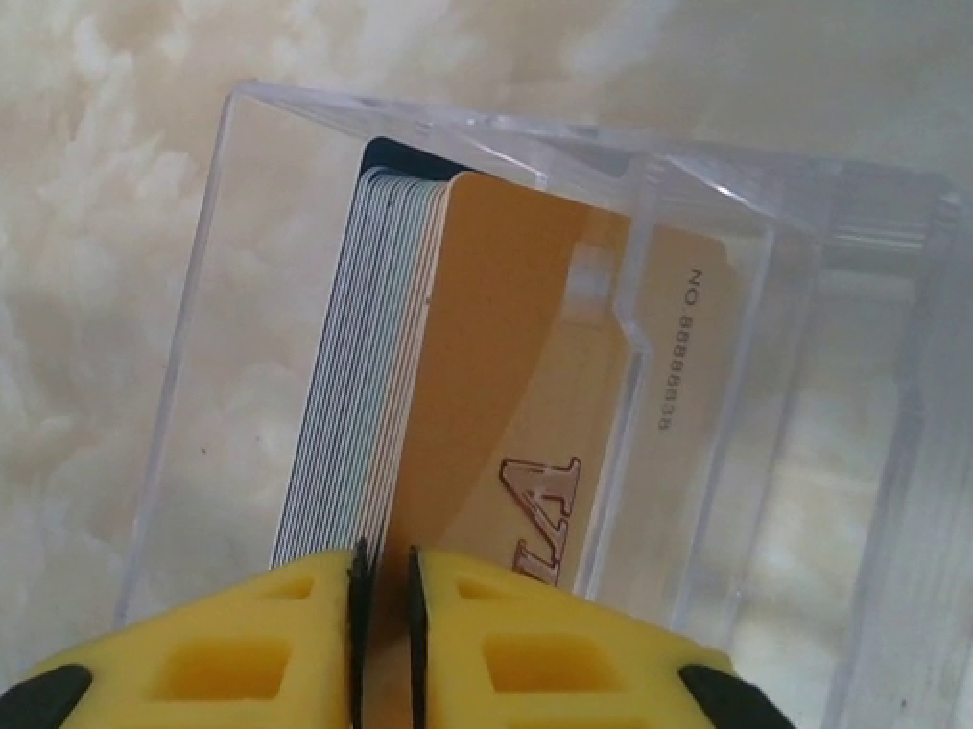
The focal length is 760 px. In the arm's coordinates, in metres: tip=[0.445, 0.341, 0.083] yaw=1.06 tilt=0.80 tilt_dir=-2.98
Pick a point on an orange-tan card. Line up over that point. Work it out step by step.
Orange-tan card: at (509, 352)
Where the gripper would land: (389, 586)
Offset right in the image ≈ 0.015 m
Offset up in the image ≈ 0.029 m
Image right, in the arm's axes = (cos(yaw), sin(yaw)) = (cos(1.06), sin(1.06)) = (0.489, 0.872)
Image up, in the arm's axes = (-sin(yaw), cos(yaw)) = (-0.872, 0.489)
Move = offset right × image right + offset up × image up = 0.015 × (0.489, 0.872) + 0.029 × (-0.872, 0.489) = (-0.018, 0.027) m
Target = tip + move = (0.445, 0.341) + (-0.018, 0.027) = (0.427, 0.368) m
Distance to move = √((-0.018)² + 0.027²) = 0.032 m
Already lined up (within 0.02 m)? 0.032 ≥ 0.02, so no
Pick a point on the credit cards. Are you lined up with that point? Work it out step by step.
Credit cards: at (346, 371)
Where the gripper would land: (389, 586)
Offset right in the image ≈ -0.003 m
Offset up in the image ≈ 0.027 m
Image right, in the arm's axes = (cos(yaw), sin(yaw)) = (cos(1.06), sin(1.06)) = (0.489, 0.872)
Image up, in the arm's axes = (-sin(yaw), cos(yaw)) = (-0.872, 0.489)
Move = offset right × image right + offset up × image up = -0.003 × (0.489, 0.872) + 0.027 × (-0.872, 0.489) = (-0.025, 0.011) m
Target = tip + move = (0.445, 0.341) + (-0.025, 0.011) = (0.420, 0.352) m
Distance to move = √((-0.025)² + 0.011²) = 0.027 m
Lined up (within 0.02 m)? 0.027 ≥ 0.02, so no
